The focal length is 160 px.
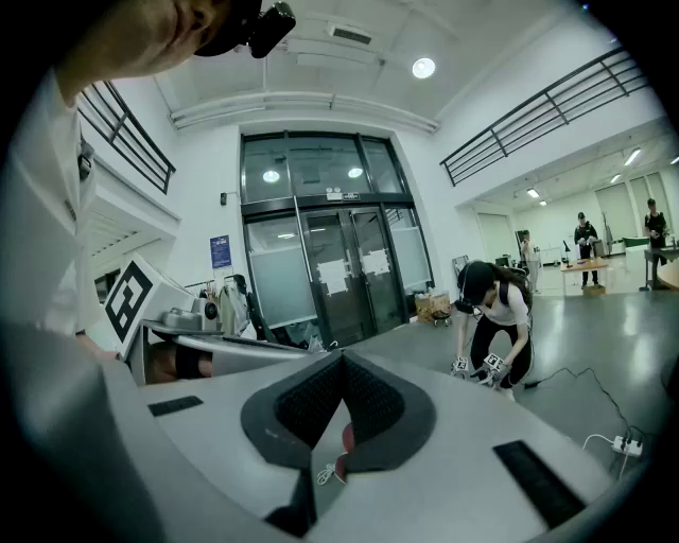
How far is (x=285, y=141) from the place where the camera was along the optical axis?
288.4 cm

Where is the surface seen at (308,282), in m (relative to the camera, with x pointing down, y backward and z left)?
(0.198, -2.750, 0.557)

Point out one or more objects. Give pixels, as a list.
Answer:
- crouching person (494, 317)

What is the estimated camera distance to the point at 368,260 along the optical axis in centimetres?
309.3

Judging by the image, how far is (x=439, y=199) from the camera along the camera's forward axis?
11.382 feet

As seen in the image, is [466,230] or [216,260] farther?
[466,230]

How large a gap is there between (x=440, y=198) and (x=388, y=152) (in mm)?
1847

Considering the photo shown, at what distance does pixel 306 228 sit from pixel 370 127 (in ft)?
10.425

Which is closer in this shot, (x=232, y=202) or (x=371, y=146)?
(x=232, y=202)

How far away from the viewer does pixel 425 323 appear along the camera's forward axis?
113.80 inches

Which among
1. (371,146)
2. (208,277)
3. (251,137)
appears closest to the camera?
(208,277)

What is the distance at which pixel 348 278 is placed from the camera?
115.99 inches

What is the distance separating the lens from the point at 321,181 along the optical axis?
3025 mm

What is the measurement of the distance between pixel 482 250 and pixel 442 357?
13.119 feet

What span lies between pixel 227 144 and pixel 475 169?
5575 millimetres

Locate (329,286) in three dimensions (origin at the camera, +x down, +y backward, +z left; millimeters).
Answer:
(277, -2826, 193)

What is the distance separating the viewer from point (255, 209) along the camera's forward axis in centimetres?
251.9

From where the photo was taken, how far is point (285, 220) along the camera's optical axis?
2750 mm
